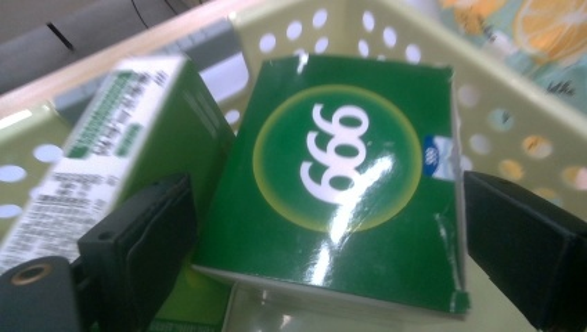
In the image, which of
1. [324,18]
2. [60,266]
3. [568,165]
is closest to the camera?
[60,266]

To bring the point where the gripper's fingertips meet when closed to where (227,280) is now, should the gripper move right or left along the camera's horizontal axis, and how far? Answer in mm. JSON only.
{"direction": "left", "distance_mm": 31}

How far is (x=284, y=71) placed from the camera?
119 mm

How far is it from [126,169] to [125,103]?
1.02 inches

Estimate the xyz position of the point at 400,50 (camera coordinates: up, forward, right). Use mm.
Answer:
(53, 136, 49)

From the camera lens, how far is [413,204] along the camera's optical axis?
8.8cm

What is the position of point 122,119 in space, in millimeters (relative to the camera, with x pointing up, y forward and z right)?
(14, 92, -53)

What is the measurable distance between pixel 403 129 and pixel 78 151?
3.98 inches

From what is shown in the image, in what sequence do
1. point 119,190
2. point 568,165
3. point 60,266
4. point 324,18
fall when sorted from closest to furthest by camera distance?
point 60,266
point 119,190
point 568,165
point 324,18

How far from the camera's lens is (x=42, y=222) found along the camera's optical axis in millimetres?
78

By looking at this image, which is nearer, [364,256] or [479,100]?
[364,256]

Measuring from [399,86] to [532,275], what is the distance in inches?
2.77

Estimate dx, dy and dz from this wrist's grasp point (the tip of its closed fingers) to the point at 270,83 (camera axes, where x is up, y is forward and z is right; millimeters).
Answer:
(40, 3, -19)

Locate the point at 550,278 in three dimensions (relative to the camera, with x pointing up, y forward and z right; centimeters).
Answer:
(-2.3, 6.2, 5.3)

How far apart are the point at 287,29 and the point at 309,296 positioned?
0.118 m

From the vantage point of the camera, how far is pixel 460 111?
125 millimetres

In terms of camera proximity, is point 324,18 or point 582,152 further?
point 324,18

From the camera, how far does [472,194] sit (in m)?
0.085

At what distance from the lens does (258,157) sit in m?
0.100

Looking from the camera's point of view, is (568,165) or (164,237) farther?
(568,165)

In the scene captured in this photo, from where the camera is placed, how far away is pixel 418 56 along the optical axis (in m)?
0.129

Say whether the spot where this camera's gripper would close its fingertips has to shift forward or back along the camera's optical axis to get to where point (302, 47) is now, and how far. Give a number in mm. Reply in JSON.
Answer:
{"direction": "forward", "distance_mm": 42}

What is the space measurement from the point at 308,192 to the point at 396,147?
0.033 meters

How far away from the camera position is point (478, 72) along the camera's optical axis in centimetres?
11.1

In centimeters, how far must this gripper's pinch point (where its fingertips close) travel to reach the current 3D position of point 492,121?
7.2

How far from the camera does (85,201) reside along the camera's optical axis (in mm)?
80
